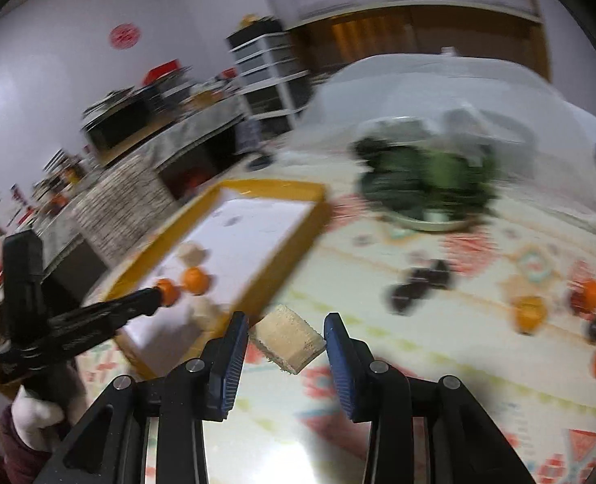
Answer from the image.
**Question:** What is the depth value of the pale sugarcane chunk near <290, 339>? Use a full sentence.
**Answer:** The pale sugarcane chunk near <290, 339> sits 10.7 cm from the camera.

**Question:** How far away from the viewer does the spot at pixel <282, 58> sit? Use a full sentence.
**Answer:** The spot at pixel <282, 58> has a depth from the camera of 119.9 cm.

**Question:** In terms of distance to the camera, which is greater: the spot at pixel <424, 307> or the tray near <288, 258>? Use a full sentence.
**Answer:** Of the spot at pixel <424, 307> and the tray near <288, 258>, the more remote from the camera is the tray near <288, 258>.

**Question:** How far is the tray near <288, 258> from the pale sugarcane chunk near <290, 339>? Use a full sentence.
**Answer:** The vector from the tray near <288, 258> to the pale sugarcane chunk near <290, 339> has a length of 17.1 cm.

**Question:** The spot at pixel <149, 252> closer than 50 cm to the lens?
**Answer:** Yep

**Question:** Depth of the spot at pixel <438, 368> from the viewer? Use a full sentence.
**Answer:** Seen from the camera, the spot at pixel <438, 368> lies at a depth of 16.1 cm.

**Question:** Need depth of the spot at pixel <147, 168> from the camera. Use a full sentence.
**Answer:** The distance between the lens and the spot at pixel <147, 168> is 89.7 cm.

